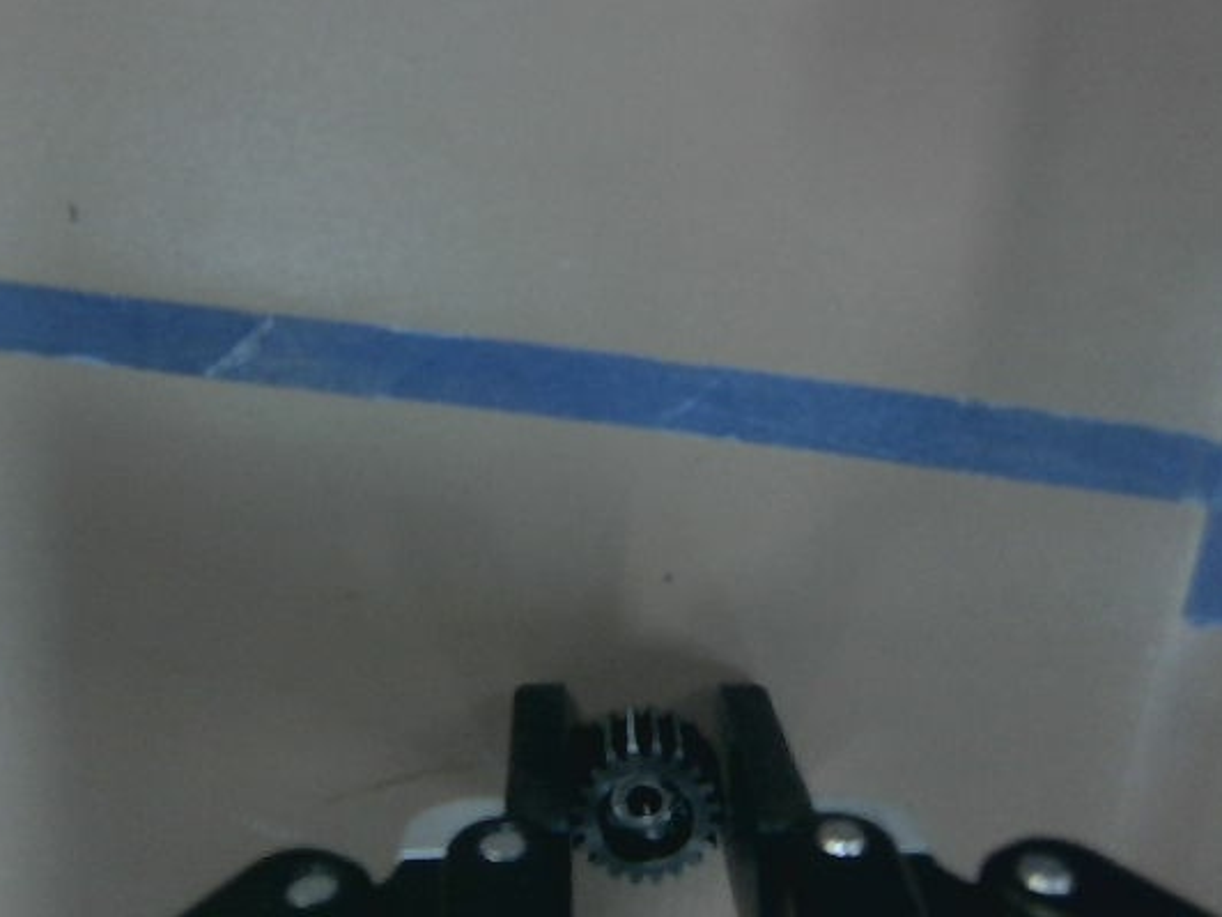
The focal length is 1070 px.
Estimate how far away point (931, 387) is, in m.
0.144
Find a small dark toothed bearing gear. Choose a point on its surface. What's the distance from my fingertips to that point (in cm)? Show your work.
Where the fingertips would meet: pixel (640, 751), depth ~ 16.0 cm
Small dark toothed bearing gear: pixel (651, 796), depth ~ 14.9 cm
Ahead = object depth - fingertip depth = 14.9 - 16.0 = -1.1 cm
Right of the fingertips ~ 0.1 cm
Down from the fingertips ~ 0.2 cm
Distance = sqrt(ahead**2 + right**2 + down**2) = sqrt((-1.1)**2 + 0.1**2 + 0.2**2) = 1.1 cm
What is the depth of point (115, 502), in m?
0.153
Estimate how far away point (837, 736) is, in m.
0.154
